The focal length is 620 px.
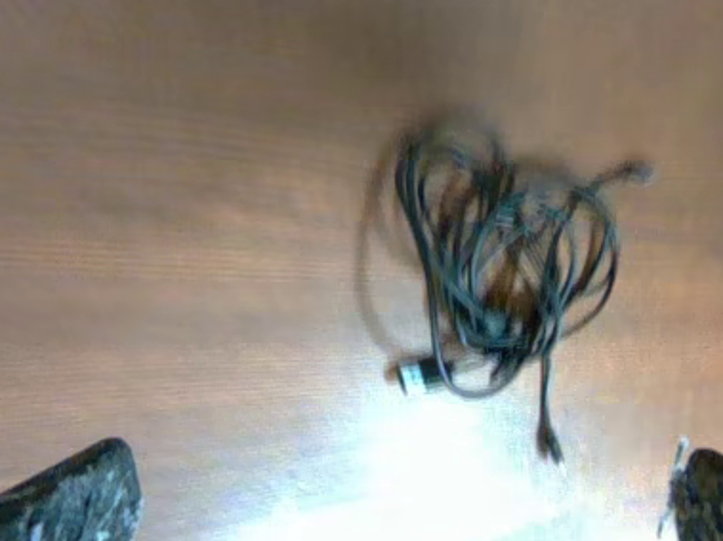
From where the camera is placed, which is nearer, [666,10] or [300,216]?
[300,216]

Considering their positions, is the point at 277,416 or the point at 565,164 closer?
the point at 277,416

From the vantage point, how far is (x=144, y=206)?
0.836 ft

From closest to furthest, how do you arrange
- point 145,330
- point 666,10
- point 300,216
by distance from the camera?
point 145,330, point 300,216, point 666,10

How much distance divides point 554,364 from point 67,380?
0.905ft

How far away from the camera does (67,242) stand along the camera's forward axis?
0.243 metres

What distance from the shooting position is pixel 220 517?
284mm

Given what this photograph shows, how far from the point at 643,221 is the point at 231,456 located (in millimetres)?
317

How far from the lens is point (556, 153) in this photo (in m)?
0.373

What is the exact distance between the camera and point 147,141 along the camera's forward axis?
0.830 feet

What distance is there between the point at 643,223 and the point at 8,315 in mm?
382

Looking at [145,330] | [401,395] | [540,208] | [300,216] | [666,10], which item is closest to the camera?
[145,330]

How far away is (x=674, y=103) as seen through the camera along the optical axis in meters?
0.432

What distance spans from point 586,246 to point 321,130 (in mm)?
202

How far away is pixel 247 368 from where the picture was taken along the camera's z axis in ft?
0.931

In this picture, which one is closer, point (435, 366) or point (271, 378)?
point (271, 378)

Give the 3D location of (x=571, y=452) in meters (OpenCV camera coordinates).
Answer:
(0.142, 0.123, 0.408)

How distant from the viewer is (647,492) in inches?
18.19

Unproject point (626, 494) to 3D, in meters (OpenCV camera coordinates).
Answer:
(0.198, 0.168, 0.447)

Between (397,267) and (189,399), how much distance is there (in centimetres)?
11.7

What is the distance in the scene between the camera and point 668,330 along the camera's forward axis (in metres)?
0.455

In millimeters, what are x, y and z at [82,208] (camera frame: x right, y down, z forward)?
(-104, -24, 244)

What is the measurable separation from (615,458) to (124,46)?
40.2 centimetres
